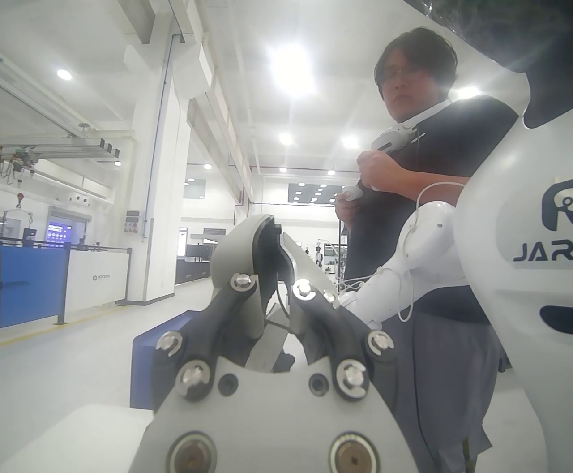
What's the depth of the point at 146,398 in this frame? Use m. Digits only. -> 0.6
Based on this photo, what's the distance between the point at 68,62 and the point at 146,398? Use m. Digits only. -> 6.3
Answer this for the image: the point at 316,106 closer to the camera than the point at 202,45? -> no
